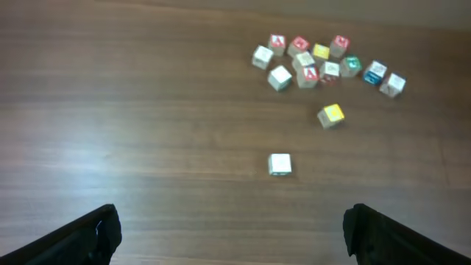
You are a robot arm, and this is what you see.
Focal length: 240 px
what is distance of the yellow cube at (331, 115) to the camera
about 43.9 cm

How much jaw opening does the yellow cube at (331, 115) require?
about 4.2 cm

